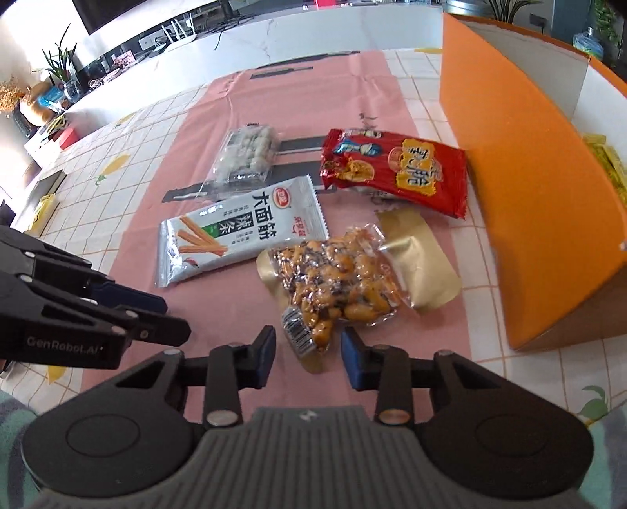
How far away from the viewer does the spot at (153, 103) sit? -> 43.9 cm
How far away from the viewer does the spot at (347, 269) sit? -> 16.0 cm
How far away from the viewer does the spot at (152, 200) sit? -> 27.4 cm
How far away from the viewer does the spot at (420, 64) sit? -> 33.8 cm
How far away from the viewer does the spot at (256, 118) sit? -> 31.4 cm
